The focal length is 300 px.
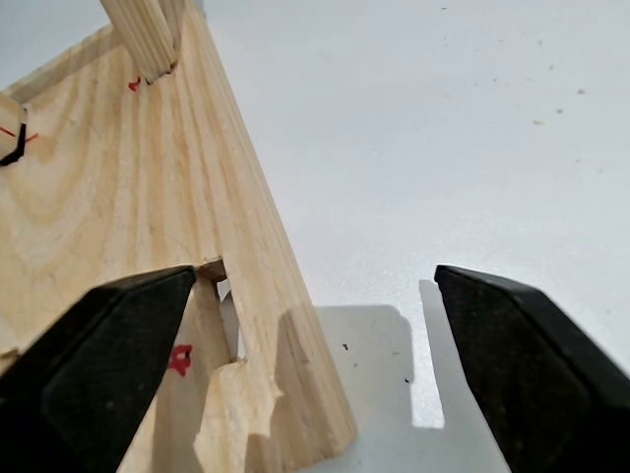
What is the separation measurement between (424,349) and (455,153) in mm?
78

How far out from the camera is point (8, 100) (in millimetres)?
157

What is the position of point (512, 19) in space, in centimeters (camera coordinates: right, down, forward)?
(9.0, -10.7, 13.4)

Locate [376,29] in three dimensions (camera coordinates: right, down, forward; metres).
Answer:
(0.031, -0.114, 0.152)

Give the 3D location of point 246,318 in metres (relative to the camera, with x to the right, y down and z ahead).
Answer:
(-0.022, 0.021, 0.097)

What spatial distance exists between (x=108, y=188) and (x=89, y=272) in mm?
37

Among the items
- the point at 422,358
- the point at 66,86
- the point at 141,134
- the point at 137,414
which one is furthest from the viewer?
the point at 66,86

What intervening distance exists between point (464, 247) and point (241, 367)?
8.7cm

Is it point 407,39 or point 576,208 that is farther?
point 407,39

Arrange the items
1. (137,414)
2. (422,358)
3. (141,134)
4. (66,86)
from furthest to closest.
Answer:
(66,86) → (141,134) → (422,358) → (137,414)

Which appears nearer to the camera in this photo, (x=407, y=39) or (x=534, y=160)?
(x=534, y=160)

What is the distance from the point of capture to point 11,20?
26.8 centimetres

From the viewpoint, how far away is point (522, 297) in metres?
0.064

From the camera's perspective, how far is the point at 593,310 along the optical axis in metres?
0.094

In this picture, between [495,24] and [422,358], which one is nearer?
[422,358]

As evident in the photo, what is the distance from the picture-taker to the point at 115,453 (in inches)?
2.49

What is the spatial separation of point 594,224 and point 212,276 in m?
0.135

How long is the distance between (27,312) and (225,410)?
0.307 feet

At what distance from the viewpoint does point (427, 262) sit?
110 mm

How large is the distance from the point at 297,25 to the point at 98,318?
0.179 metres

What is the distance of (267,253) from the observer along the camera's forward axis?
10.2 centimetres

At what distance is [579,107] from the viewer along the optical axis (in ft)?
0.377

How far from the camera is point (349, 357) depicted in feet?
0.349
